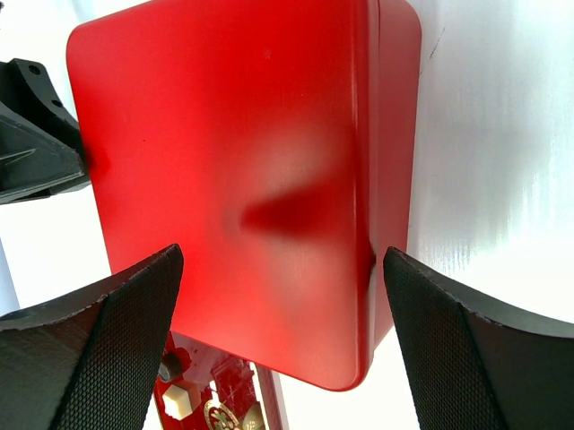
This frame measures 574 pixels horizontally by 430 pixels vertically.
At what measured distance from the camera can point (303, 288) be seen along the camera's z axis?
0.154 metres

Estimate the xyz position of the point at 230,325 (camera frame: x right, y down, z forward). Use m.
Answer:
(-0.031, 0.059, 0.187)

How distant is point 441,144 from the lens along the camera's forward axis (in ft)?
0.550

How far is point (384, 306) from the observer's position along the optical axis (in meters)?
0.167

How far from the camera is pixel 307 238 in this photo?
0.479 feet

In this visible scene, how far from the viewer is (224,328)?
19.0 cm

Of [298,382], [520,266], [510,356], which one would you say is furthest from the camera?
[298,382]

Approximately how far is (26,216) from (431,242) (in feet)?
1.955

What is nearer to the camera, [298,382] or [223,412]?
[298,382]

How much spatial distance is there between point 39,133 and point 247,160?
146mm

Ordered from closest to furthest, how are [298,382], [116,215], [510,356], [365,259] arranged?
[510,356] < [365,259] < [116,215] < [298,382]

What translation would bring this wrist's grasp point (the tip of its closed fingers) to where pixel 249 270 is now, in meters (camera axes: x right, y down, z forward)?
(-0.016, 0.009, 0.019)

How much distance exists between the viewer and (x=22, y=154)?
0.699 ft

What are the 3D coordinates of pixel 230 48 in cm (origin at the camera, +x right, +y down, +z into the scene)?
(-2.3, -6.6, 14.0)

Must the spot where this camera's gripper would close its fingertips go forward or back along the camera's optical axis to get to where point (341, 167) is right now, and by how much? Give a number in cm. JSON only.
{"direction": "back", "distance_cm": 2.0}

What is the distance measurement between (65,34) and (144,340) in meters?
0.374

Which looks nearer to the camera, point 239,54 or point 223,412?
point 239,54

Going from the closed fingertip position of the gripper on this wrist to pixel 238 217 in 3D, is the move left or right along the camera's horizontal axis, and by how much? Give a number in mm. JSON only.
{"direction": "left", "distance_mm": 20}

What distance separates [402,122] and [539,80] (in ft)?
0.180

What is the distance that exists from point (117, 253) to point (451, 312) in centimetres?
20.4

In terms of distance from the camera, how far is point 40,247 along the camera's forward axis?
53.1cm

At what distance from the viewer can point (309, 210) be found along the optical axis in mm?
142

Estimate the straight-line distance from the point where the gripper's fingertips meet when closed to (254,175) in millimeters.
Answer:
37

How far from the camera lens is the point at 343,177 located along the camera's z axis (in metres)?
0.130

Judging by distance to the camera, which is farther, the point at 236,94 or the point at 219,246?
the point at 219,246

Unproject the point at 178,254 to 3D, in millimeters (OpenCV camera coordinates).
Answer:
(-45, 16, 143)

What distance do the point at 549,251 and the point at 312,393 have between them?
0.185m
